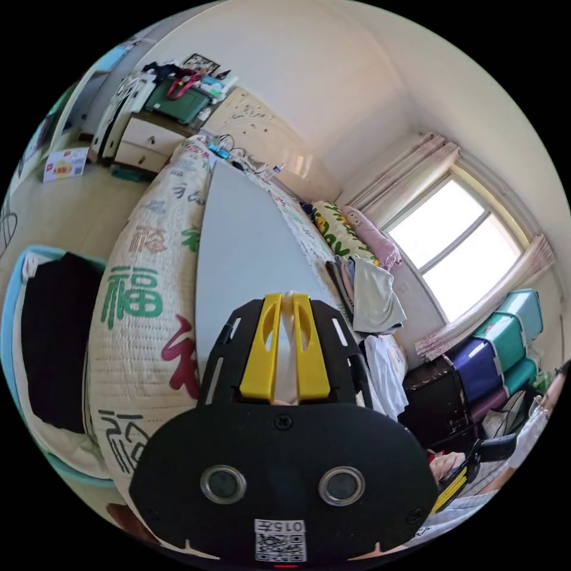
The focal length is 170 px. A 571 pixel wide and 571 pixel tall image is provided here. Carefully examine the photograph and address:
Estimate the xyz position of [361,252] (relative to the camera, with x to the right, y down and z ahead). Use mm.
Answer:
(651, -335, 1358)

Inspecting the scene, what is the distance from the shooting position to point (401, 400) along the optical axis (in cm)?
54.2

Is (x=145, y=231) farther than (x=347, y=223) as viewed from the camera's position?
No

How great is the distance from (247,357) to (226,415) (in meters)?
0.030

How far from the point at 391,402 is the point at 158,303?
756mm

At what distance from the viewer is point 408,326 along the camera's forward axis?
151.2 centimetres

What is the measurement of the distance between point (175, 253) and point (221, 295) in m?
0.128

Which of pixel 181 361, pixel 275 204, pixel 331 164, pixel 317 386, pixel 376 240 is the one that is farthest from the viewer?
pixel 331 164

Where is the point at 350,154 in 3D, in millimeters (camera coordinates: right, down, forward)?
(894, -1945, 1818)

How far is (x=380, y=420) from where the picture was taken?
43 millimetres

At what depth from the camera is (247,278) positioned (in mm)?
361

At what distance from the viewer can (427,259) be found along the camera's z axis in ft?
5.347

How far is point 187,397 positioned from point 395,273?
2087mm

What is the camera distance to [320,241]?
1335 mm

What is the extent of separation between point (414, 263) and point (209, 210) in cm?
228.3

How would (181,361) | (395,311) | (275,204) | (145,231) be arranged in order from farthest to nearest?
(275,204), (395,311), (145,231), (181,361)

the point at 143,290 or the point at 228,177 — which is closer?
the point at 143,290

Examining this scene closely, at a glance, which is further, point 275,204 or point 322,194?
point 322,194

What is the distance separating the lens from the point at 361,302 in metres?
0.722

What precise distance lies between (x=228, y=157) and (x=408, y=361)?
252.9cm

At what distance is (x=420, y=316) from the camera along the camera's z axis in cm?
145.4

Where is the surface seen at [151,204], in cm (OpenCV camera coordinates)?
(-33.9, -21.4, 29.9)

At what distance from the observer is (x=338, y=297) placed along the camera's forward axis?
30.01 inches
